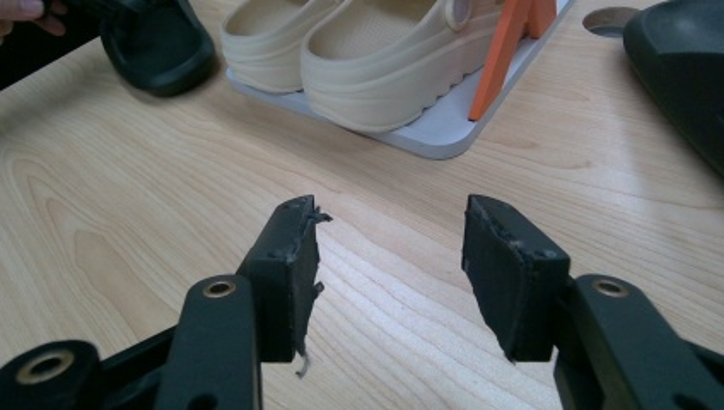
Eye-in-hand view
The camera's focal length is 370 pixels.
Operator: Depth estimate for the surface at (306, 381), please. Give it in meters. Round it. Just the number.
Robot: 0.17
Operator: Report the depth value at the surface at (364, 313). Give it in meters. Round it. Just the number.
Robot: 0.19
Operator: Estimate the real-world distance between the surface at (130, 380) and the surface at (364, 313). Give it in meters. Round it. Just the number.
Robot: 0.14
Operator: Estimate the camera's range to the surface at (303, 17). Give it in meters. Round it. Just the number.
Robot: 0.27
